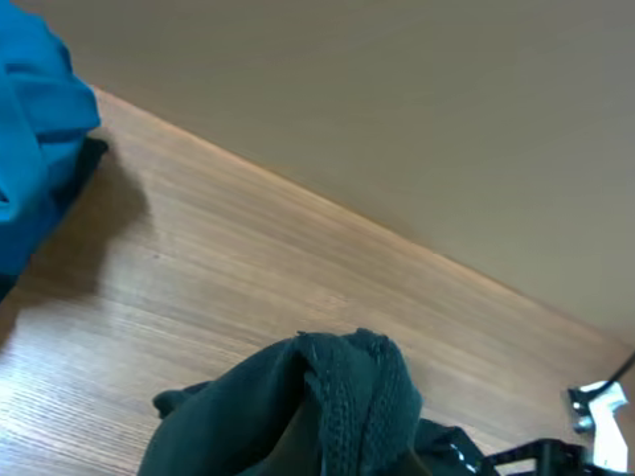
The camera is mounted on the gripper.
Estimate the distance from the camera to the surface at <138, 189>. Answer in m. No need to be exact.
0.51
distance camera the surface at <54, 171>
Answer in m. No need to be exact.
0.37
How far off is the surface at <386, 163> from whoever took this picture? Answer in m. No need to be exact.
0.52
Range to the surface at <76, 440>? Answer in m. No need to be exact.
0.37
